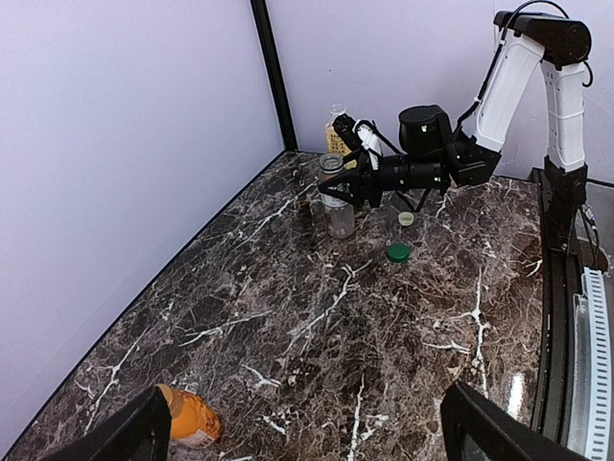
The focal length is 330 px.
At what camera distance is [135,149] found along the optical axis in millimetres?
582

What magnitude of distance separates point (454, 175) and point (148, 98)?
58.1 centimetres

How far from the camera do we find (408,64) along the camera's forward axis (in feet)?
2.33

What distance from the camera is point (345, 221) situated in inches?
23.90

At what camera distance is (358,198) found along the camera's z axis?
20.06 inches

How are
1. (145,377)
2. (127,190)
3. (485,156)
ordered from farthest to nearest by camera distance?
(127,190)
(145,377)
(485,156)

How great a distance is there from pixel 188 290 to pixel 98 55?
479 mm

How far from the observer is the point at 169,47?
58.8cm

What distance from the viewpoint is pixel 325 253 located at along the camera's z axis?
0.61 m

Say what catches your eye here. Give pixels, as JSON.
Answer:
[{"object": "slim clear bottle", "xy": [336, 201]}]

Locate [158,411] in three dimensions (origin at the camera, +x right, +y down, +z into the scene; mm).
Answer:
(-40, 51, 78)

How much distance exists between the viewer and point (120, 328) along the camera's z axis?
55.3 cm

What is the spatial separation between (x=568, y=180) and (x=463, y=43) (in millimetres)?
393

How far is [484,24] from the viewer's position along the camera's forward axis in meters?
0.55

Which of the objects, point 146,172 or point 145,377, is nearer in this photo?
point 145,377

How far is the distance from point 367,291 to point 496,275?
22.6 centimetres

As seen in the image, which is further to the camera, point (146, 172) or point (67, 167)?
point (146, 172)

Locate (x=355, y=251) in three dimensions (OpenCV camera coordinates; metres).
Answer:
(0.103, 0.036, 0.599)
